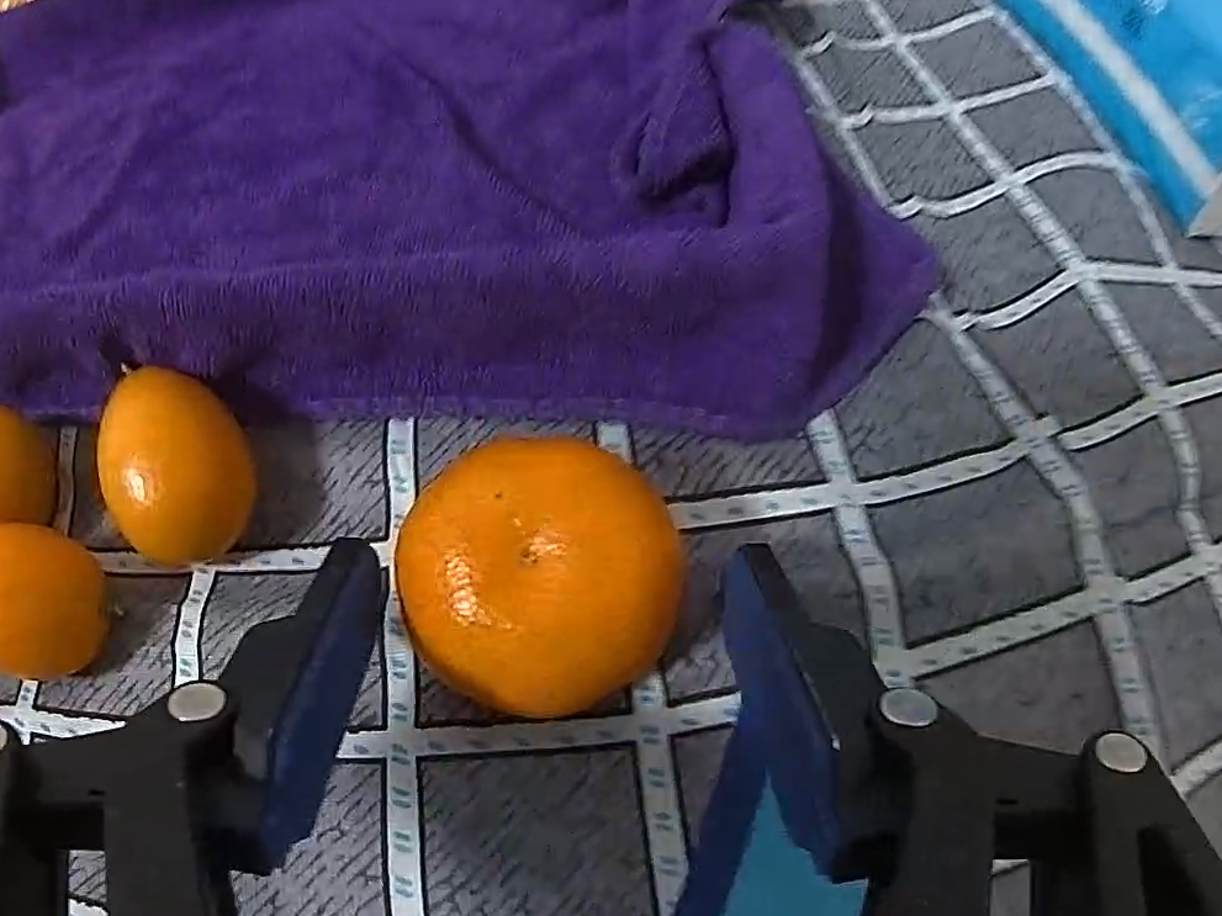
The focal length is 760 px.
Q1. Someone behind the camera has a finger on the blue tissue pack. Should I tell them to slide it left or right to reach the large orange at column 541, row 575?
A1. Left.

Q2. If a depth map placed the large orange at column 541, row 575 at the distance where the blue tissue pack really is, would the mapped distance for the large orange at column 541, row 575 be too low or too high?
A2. Too high.

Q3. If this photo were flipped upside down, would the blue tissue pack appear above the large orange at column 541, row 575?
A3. No.

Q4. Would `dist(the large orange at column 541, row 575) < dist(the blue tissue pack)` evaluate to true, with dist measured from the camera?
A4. Yes.

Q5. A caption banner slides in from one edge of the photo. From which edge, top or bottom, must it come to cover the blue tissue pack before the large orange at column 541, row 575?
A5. Top.

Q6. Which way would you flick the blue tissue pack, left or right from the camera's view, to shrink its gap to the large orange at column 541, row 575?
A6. Left.

